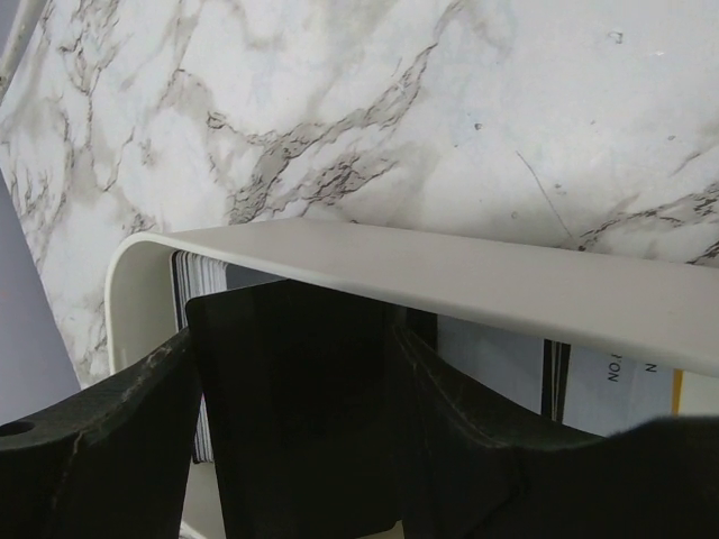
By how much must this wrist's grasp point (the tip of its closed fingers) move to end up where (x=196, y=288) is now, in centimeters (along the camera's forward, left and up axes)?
(2.3, 4.0, 1.4)

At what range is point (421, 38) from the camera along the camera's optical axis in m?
0.170

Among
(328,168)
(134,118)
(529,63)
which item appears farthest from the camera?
(134,118)

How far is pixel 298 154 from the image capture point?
0.682 ft

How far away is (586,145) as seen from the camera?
0.148m

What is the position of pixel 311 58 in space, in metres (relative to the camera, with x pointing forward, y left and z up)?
(0.196, 0.020, 0.085)

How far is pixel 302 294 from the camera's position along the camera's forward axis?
0.438ft

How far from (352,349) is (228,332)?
0.116 ft

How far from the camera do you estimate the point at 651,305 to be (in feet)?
0.321

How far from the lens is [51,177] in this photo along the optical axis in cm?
33.7

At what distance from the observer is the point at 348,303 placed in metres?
0.138

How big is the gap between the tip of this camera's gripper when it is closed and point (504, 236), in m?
0.076

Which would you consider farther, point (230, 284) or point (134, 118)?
point (134, 118)

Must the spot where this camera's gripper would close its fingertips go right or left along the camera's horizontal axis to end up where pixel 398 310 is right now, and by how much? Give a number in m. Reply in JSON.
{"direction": "right", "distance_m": 0.030}

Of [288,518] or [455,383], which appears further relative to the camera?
[288,518]

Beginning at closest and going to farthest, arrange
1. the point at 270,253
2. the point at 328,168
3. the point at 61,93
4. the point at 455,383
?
the point at 455,383, the point at 270,253, the point at 328,168, the point at 61,93

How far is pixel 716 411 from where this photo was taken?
0.139 m

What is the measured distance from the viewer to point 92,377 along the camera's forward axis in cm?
35.2

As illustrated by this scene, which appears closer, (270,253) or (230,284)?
(270,253)

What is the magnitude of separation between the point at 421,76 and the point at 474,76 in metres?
0.019

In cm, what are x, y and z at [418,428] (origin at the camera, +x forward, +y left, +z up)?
(10.0, -1.2, -3.3)

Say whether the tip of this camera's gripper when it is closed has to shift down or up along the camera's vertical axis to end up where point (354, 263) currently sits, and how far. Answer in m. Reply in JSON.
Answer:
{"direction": "up", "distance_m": 0.022}

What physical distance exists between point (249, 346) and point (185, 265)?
0.057m

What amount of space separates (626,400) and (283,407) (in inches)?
3.93

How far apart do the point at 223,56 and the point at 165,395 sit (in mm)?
178

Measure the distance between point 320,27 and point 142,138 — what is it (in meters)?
0.134

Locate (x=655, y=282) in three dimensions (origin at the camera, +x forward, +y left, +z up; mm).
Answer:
(116, -68, -3)
